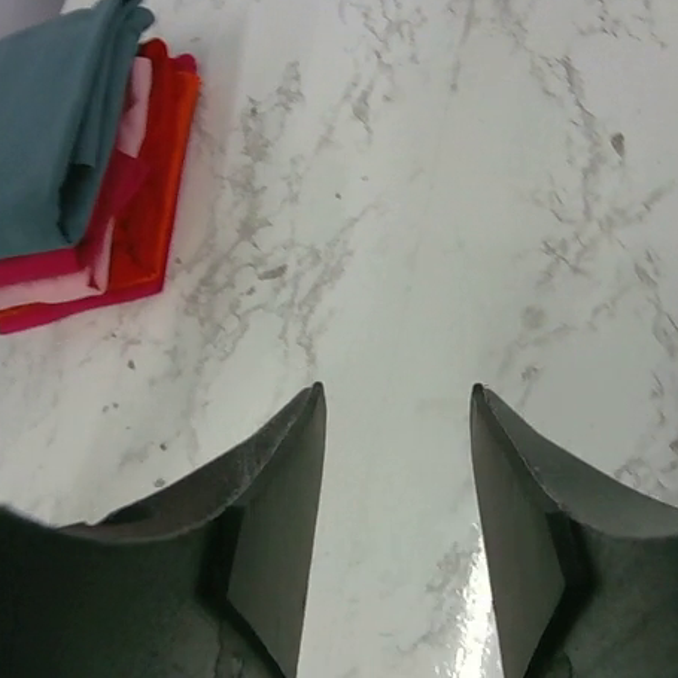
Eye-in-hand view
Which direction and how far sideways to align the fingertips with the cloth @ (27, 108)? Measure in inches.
From here, 10.8 inches to the left.
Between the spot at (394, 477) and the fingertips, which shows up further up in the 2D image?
The fingertips are further up in the 2D image.
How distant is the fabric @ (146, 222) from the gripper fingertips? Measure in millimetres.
Something like 383 millimetres.
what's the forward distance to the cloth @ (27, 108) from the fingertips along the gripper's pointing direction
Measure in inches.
Roughly 12.5 inches ahead of the tips.
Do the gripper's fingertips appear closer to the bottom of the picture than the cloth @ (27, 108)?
Yes.
